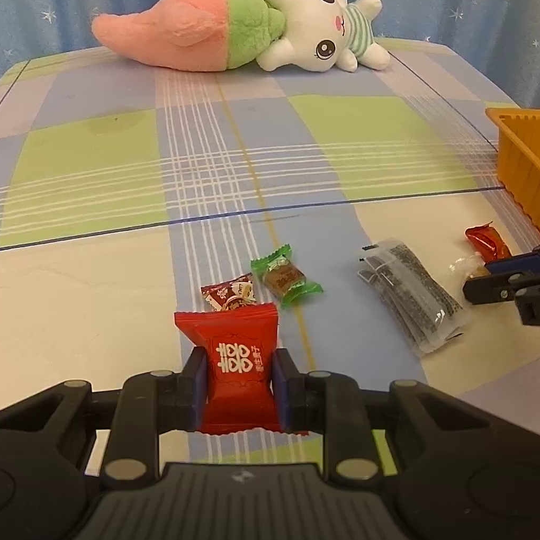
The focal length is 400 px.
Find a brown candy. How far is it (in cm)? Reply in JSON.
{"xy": [228, 292], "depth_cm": 24.8}
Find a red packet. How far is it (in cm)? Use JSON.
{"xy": [234, 354], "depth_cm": 14.8}
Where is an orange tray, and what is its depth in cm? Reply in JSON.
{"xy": [533, 159], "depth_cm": 26.6}
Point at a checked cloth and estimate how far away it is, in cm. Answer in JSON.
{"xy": [93, 180], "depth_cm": 33.4}
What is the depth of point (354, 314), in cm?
25.4
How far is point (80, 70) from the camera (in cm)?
48.9
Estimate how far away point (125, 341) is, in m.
0.240
